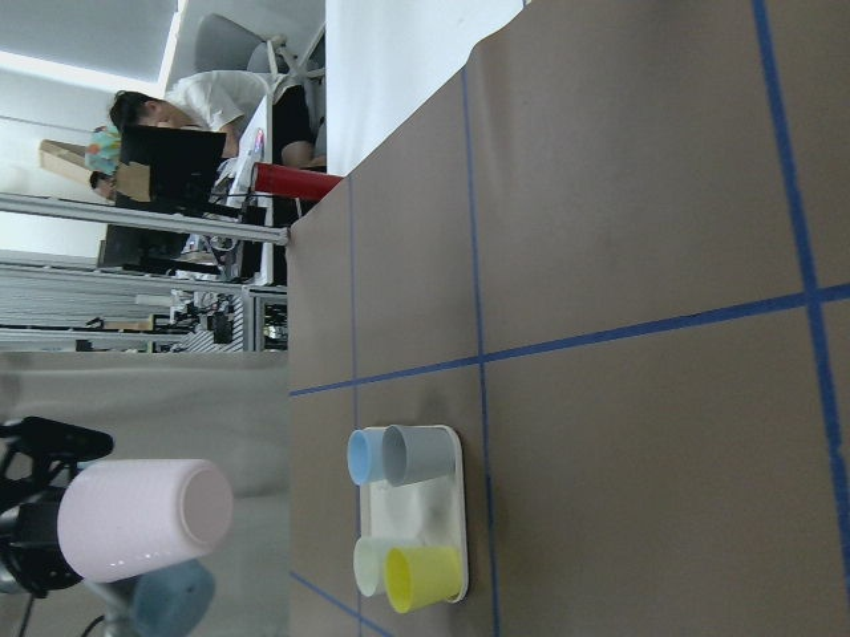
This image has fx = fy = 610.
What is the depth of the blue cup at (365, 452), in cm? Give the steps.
Actual span ≈ 7.3 cm
Edges: (365, 482), (366, 428)
Span in the image = √((366 - 365)² + (482 - 428)²) = 54 px
Depth = focal length · actual span / span in the image = 610 · 7.3 / 54 = 82.5 cm
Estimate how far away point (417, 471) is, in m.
0.745
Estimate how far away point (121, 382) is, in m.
1.781
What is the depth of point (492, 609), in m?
0.716
